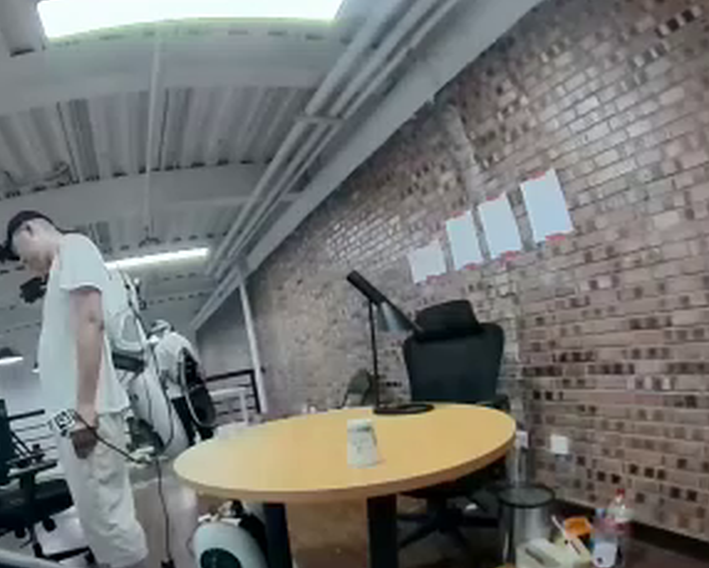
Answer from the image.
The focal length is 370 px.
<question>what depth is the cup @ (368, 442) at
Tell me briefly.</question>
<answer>Looks like 0.76 m.</answer>
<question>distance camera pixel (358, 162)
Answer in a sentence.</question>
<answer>The camera is 3.23 m from pixel (358, 162).</answer>
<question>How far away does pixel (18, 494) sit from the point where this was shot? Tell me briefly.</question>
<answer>0.99 m.</answer>
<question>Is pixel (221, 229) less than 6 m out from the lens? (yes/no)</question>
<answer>yes</answer>
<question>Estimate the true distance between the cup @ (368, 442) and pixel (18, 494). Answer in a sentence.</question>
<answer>It comes to 1.57 m.</answer>
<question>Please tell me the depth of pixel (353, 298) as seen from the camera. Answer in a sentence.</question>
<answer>That's 3.49 m.</answer>
